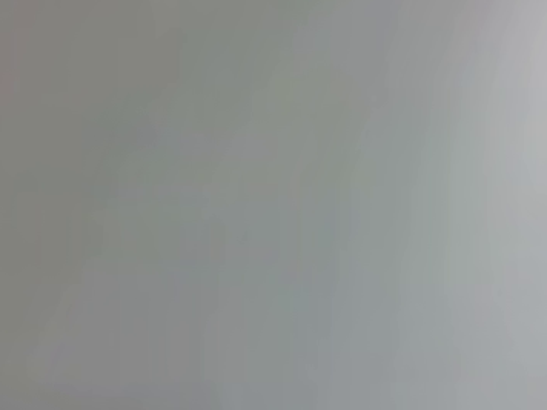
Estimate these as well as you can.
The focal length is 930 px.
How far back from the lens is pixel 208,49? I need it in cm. 48.6
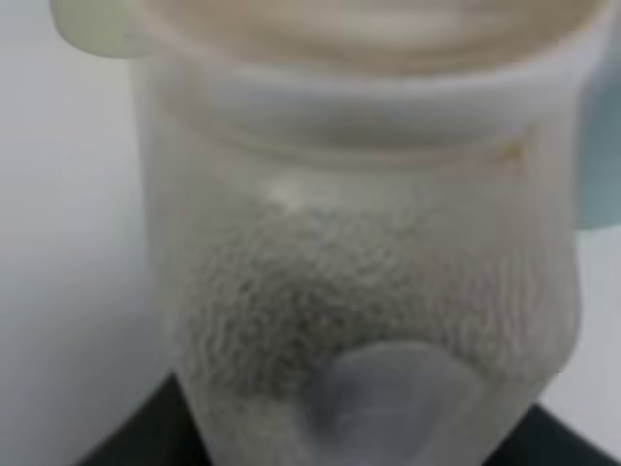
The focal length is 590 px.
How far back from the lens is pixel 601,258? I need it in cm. 23.0
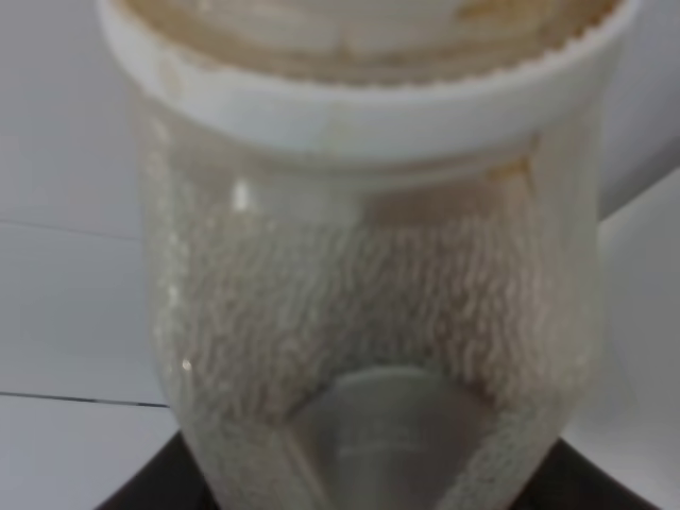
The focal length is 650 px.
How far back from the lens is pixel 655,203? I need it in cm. 26.9
